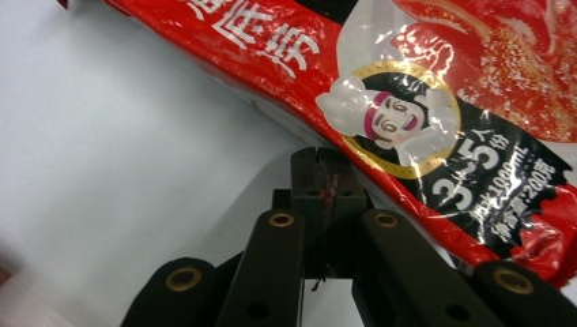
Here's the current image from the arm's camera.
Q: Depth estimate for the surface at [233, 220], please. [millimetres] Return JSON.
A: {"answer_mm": 107}
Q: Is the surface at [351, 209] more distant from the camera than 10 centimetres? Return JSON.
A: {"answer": false}
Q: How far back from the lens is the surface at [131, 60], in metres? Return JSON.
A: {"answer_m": 0.122}
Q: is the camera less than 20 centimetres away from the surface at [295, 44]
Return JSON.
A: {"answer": true}
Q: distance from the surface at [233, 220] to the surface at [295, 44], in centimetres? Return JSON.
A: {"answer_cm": 6.5}
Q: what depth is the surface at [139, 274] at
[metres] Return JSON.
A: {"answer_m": 0.101}
